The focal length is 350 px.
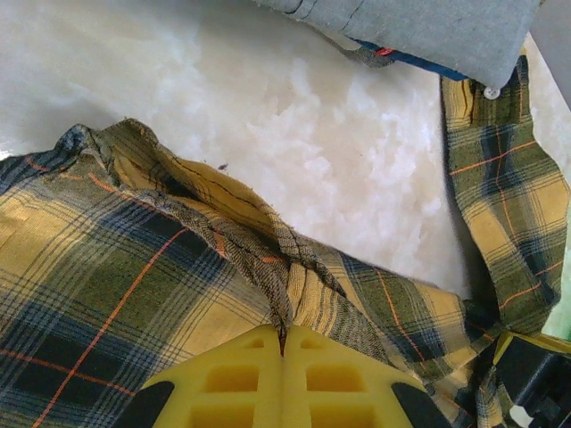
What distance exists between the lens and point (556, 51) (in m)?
0.382

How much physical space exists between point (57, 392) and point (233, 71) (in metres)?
0.200

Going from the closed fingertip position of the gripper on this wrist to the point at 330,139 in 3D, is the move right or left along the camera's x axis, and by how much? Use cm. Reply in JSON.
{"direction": "right", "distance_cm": 3.6}

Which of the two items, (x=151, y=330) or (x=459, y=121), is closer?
(x=151, y=330)

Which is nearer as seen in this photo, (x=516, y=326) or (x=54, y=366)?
(x=54, y=366)

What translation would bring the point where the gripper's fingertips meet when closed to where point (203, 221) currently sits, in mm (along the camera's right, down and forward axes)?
(-38, -32, 77)

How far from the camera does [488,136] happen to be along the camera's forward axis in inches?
12.81

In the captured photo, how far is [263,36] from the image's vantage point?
21.5 centimetres

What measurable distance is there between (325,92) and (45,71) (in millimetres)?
164

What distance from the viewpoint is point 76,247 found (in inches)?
6.95

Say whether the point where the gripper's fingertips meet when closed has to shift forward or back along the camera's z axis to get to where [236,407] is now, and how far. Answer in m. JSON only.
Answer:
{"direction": "back", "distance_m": 0.036}

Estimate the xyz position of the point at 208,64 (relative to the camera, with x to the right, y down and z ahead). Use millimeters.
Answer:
(-41, -88, 201)

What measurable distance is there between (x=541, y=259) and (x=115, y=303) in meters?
0.395

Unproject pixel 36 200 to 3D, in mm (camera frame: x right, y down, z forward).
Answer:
(-116, -8, 166)

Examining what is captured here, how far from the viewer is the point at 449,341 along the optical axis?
0.326m

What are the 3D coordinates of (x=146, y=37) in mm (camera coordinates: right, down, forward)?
(-70, -95, 183)

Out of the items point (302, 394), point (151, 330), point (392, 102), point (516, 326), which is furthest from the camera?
point (516, 326)

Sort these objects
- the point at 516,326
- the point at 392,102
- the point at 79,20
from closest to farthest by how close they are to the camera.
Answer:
the point at 79,20 → the point at 392,102 → the point at 516,326

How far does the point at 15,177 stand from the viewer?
16.1 cm

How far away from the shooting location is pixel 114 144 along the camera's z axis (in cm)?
17.8

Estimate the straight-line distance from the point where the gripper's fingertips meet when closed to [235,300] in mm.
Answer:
123

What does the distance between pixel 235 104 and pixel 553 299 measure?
0.372 m

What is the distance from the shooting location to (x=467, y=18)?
16.0cm

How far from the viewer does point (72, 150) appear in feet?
0.557

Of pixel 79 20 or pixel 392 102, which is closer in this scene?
pixel 79 20

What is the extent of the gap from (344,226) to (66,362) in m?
0.196

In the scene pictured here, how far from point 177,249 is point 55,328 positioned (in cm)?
7.1
